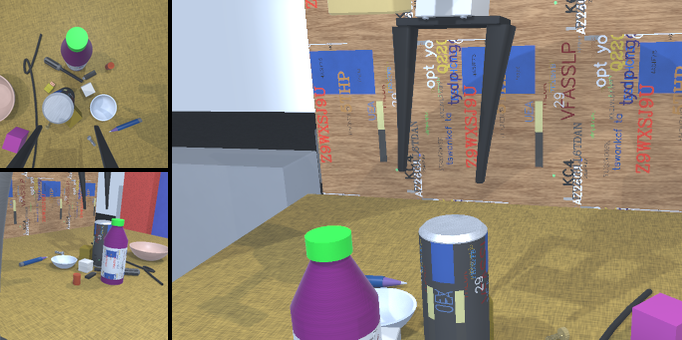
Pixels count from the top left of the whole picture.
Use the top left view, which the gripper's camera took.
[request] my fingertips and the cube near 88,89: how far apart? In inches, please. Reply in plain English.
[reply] The cube near 88,89 is 5.8 inches away.
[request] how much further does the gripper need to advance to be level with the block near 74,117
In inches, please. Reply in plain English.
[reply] Around 4.4 inches forward.
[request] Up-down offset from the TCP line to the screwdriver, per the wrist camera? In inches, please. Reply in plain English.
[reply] Looks like 2.4 inches up.
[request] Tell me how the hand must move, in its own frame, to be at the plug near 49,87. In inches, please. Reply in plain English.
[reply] 2.6 inches to the left, 0.3 inches up and 6.3 inches forward from the fingertips.
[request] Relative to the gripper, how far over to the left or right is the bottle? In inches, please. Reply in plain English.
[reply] It's 0.4 inches to the right.
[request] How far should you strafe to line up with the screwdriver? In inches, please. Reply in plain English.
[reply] For the screwdriver: 1.4 inches to the left.
